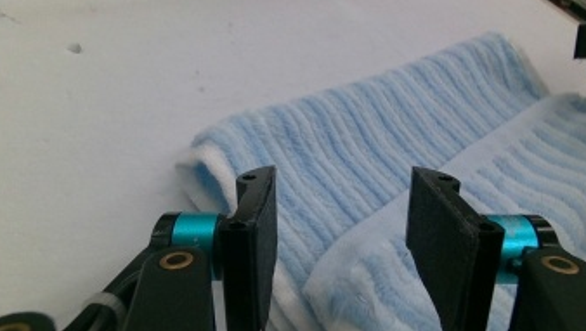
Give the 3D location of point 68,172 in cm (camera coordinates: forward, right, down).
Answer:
(14.0, -8.2, 0.3)

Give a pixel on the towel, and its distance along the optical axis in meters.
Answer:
[423, 146], 0.207 meters

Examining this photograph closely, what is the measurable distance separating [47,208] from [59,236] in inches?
0.46

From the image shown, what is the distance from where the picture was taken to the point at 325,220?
152 millimetres

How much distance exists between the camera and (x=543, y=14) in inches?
16.81

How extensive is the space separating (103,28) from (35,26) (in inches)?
1.11

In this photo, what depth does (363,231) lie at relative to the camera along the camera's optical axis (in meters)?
0.15

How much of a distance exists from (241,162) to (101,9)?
0.12 meters

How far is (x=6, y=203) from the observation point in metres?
0.13

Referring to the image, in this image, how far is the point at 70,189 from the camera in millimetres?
136

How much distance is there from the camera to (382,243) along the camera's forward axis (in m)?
0.14

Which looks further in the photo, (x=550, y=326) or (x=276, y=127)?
(x=276, y=127)

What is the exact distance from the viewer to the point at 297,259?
127 millimetres

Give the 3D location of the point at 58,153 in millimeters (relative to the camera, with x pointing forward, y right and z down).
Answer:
(143, -87, -4)

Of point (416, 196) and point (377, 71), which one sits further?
point (377, 71)

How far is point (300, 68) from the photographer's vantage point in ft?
0.73

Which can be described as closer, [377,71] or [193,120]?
[193,120]

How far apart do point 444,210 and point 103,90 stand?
151mm
